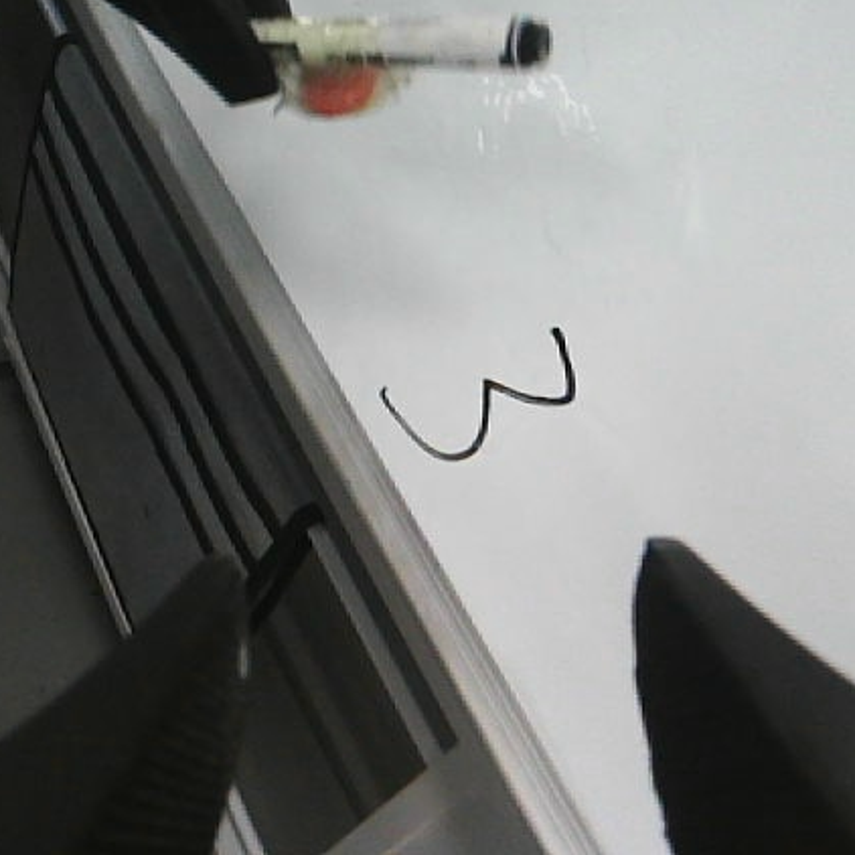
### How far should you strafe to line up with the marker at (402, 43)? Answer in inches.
Left 0.4in.

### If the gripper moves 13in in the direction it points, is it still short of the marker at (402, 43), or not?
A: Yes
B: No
B

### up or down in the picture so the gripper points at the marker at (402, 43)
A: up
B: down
A

